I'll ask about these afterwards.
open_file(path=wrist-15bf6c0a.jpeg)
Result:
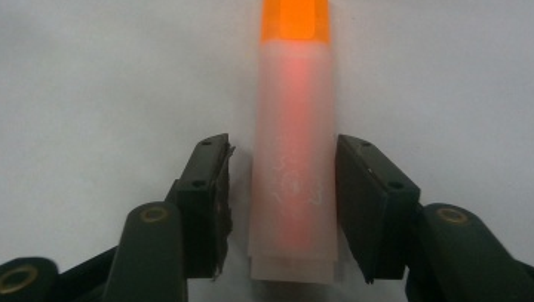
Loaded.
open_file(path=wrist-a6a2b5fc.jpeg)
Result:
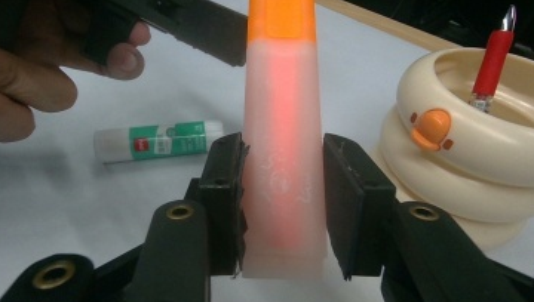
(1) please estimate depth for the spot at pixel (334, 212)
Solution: 3.3 in
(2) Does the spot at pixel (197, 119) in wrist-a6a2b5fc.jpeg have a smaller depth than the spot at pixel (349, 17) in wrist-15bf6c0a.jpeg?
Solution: No
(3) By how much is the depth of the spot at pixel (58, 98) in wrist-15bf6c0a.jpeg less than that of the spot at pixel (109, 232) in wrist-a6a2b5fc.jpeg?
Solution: 3.4 in
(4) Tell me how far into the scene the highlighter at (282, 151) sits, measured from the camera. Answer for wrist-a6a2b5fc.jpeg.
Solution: 3.3 in
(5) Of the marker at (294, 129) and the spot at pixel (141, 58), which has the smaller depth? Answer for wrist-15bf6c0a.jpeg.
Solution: The marker at (294, 129)
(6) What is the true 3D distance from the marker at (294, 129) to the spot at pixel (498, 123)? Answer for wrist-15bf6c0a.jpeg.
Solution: 3.2 in
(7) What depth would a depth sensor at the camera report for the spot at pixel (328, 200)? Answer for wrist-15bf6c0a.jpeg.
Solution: 3.8 in
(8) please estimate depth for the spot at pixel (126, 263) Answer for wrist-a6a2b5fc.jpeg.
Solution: 2.6 in
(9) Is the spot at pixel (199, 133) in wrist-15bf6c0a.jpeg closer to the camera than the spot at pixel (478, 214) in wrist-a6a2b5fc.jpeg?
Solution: Yes
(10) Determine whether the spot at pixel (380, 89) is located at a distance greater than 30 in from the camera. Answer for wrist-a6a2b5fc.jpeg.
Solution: No
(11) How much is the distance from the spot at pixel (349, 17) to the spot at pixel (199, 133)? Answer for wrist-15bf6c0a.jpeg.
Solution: 3.2 in
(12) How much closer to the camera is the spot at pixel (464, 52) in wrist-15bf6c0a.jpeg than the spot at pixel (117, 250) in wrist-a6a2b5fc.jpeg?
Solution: 2.4 in
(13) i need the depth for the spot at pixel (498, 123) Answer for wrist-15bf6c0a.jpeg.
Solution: 4.9 in
